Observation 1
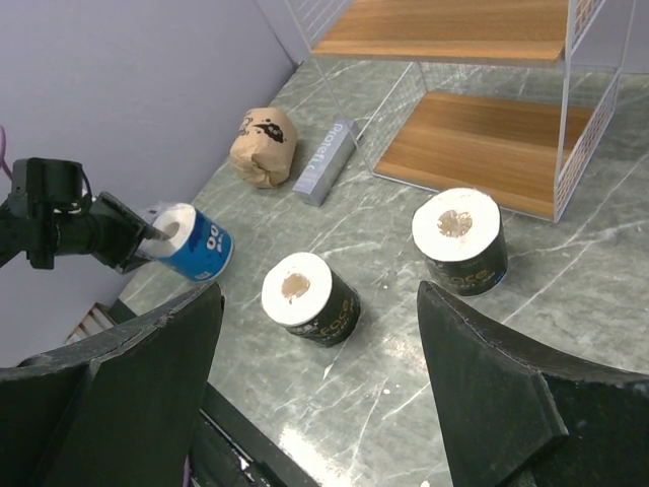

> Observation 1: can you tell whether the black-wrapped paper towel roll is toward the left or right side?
right
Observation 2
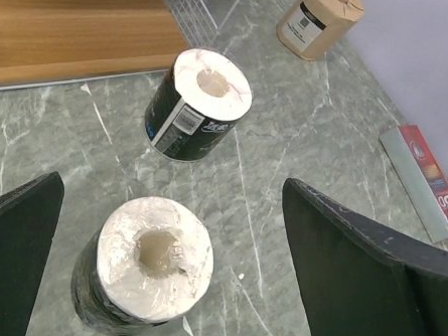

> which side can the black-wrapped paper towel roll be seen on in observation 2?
left
